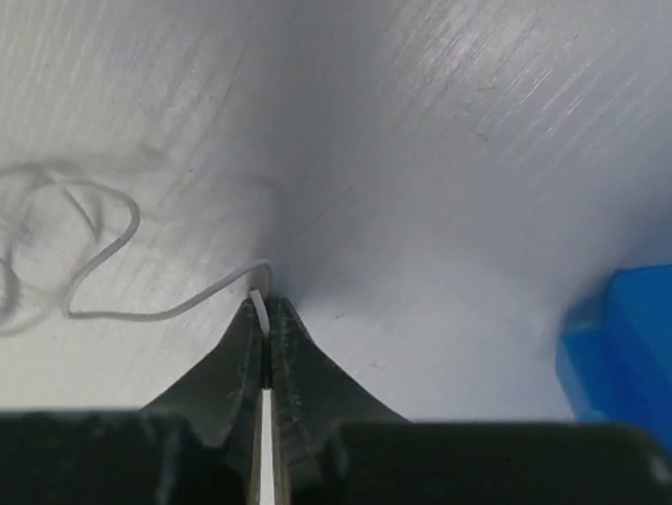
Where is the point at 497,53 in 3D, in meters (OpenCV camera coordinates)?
(0.030, -0.038, 0.110)

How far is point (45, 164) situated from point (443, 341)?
0.365 feet

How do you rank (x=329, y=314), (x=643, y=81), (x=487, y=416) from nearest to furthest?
(x=643, y=81)
(x=329, y=314)
(x=487, y=416)

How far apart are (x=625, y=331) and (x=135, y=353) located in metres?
0.127

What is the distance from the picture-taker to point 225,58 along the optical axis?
108 mm

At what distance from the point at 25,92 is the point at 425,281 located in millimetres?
102

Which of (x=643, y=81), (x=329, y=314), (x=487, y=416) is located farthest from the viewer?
(x=487, y=416)

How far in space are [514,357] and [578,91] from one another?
3.03 inches

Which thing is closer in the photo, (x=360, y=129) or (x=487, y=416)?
(x=360, y=129)

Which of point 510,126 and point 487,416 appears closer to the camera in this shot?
point 510,126

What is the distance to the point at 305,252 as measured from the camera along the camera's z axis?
0.138m

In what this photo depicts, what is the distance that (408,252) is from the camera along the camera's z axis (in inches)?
5.47

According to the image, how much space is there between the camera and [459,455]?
0.032m

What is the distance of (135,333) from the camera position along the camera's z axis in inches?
6.09

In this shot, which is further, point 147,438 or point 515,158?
point 515,158

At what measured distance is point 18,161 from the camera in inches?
4.74

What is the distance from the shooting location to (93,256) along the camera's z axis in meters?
0.137

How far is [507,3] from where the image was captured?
4.10 inches

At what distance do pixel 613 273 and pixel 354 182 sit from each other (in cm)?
6.9

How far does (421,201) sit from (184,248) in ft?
0.190

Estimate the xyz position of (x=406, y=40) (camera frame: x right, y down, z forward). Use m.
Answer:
(0.013, -0.040, 0.107)

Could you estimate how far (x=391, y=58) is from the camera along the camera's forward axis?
10.9 cm

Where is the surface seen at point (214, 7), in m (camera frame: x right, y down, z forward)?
(-0.023, -0.046, 0.101)
